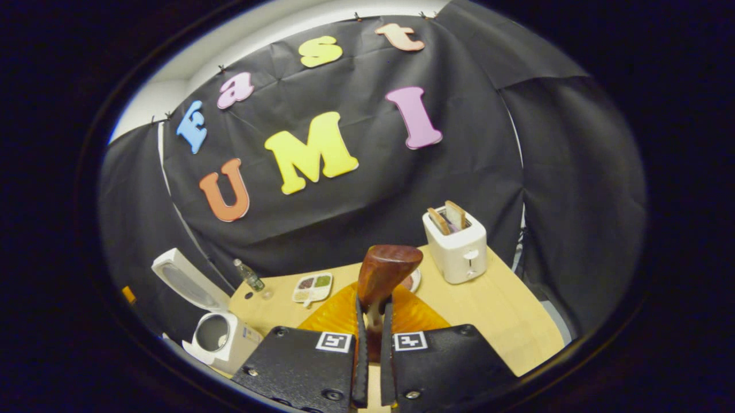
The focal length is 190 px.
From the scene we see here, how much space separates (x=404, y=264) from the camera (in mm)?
86

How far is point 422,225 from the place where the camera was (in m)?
0.79

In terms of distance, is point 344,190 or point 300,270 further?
point 300,270

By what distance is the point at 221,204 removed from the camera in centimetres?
71.7

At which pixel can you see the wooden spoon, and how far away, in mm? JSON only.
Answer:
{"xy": [383, 274], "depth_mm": 89}

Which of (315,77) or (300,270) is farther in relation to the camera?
(300,270)

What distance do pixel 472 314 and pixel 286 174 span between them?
84.6 cm

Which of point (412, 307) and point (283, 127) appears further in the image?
point (283, 127)

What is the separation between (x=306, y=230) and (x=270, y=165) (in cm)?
36.3

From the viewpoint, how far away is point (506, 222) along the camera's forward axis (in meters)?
0.74

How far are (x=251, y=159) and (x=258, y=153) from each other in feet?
0.14

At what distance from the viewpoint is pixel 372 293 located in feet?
0.32

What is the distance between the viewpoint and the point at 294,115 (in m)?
0.64

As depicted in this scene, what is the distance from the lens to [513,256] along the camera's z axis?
809 mm

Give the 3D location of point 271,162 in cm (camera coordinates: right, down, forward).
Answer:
(-42.0, -23.1, 69.7)

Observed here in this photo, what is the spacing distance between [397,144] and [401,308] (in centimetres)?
68.1

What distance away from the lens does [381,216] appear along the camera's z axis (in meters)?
0.77

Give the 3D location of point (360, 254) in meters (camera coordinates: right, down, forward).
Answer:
(-0.040, 0.234, 0.821)
